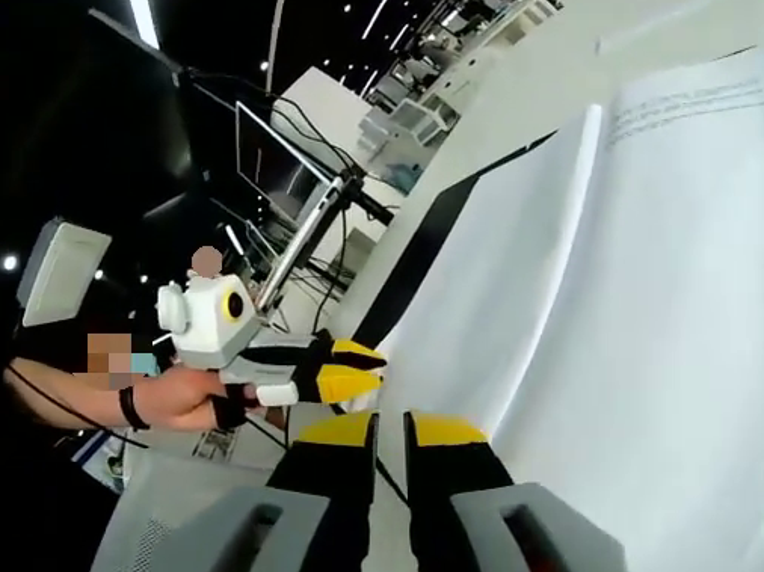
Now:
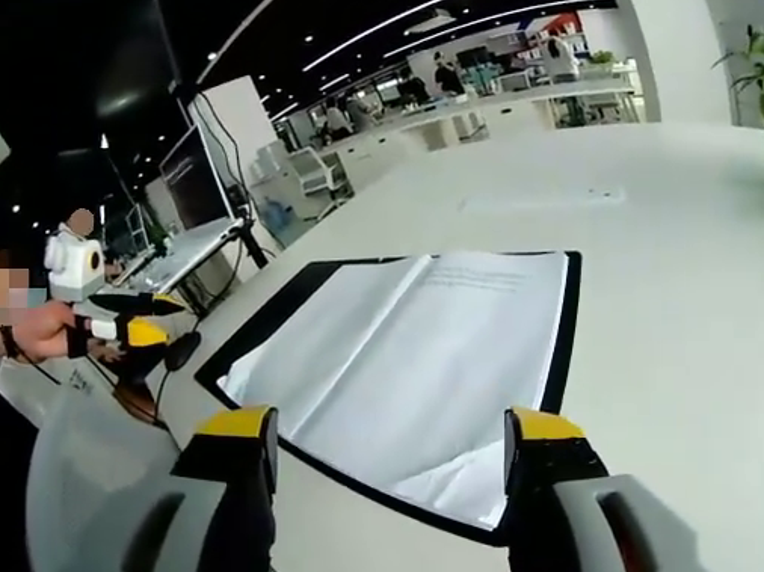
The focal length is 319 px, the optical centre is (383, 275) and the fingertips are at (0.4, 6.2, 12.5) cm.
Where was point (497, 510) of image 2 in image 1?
out of view
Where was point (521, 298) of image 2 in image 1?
out of view
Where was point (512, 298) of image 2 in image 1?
out of view
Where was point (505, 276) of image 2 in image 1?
[734, 88]
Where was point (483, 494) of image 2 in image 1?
out of view
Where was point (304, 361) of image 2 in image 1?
[467, 321]
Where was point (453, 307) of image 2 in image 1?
[689, 148]
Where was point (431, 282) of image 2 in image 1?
[630, 132]
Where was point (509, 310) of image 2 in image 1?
out of view
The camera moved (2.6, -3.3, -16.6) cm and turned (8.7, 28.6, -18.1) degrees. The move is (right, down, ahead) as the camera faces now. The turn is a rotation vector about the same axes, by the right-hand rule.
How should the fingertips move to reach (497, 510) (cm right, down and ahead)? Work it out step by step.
In image 1: out of view, so can't triangulate
Depth ≈ 14.2 cm
Right of the camera ≈ 6.7 cm
Down from the camera ≈ 13.9 cm
From the fingertips = (right, down, depth) - fingertips = (6.7, 13.9, 14.2) - (0.4, 6.2, 12.5) = (6.3, 7.7, 1.7) cm
Between the fingers? no
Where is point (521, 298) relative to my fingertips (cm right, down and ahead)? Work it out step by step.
In image 1: out of view, so can't triangulate
Depth ≈ 29.9 cm
Right of the camera ≈ 13.8 cm
Down from the camera ≈ 2.2 cm
From the fingertips = (right, down, depth) - fingertips = (13.8, 2.2, 29.9) - (0.4, 6.2, 12.5) = (13.4, -4.0, 17.4) cm
Between the fingers? no
